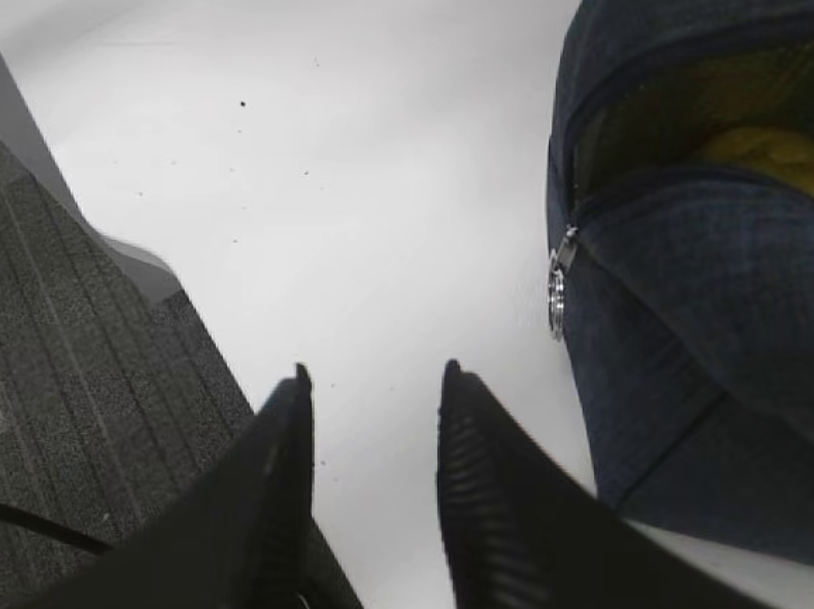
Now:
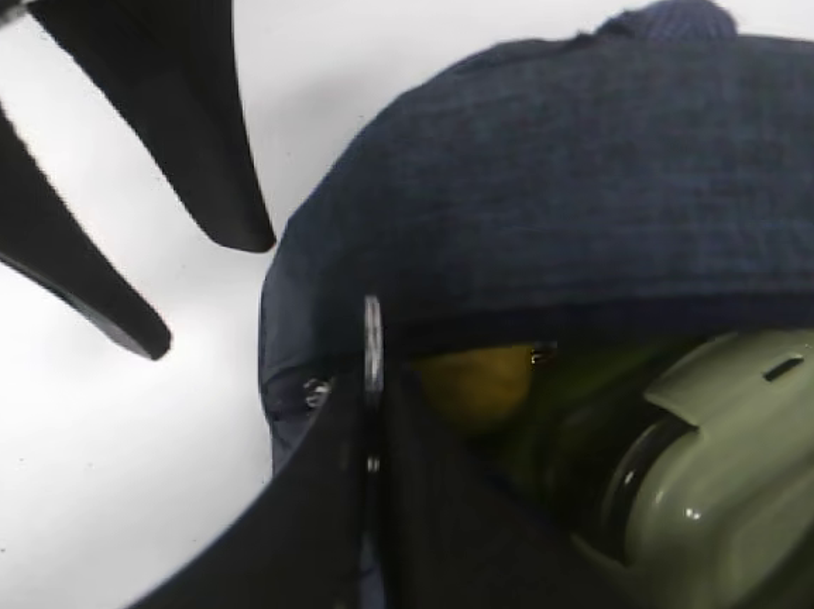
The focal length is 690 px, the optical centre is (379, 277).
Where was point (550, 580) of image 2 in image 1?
on the gripper
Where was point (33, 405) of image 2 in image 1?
[349, 331]
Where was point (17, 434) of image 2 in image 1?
[338, 354]
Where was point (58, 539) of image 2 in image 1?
[379, 441]
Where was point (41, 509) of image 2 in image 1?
[362, 416]
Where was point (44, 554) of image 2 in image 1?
[368, 454]
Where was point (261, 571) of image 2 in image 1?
on the gripper
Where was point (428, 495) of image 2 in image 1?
on the gripper
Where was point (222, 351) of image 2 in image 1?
[508, 279]
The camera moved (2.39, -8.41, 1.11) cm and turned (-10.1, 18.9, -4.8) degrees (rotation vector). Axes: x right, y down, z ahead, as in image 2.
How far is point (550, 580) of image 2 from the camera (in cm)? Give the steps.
Same point in image 1: it moves with the camera, so can't triangulate
Depth by eye ≈ 6.4 cm
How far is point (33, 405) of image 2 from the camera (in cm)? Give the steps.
Same point in image 1: (349, 331)
Lens distortion: small
With the camera's turn undone = (349, 331) rotated by (10.1, -18.9, 4.8) degrees = (108, 194)
Disparity in y = 194 - 405 = -211 px
Pixels from centre = 194 - 277 = -83 px
Depth = (focal length * move down - pixels from centre * move ahead) / disparity = (690 * (-8.41) - (-83) * 1.11) / (-211) = (-5802.9 - (-92.13)) / (-211) = -5710.77 / (-211) = 27.1 cm
